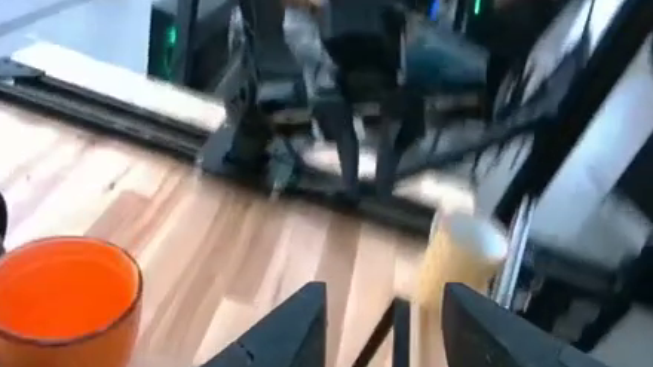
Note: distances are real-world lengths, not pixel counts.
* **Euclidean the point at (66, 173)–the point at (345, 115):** 392 millimetres
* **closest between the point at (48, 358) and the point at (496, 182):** the point at (48, 358)
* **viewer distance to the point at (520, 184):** 644 millimetres
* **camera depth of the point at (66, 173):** 594 millimetres
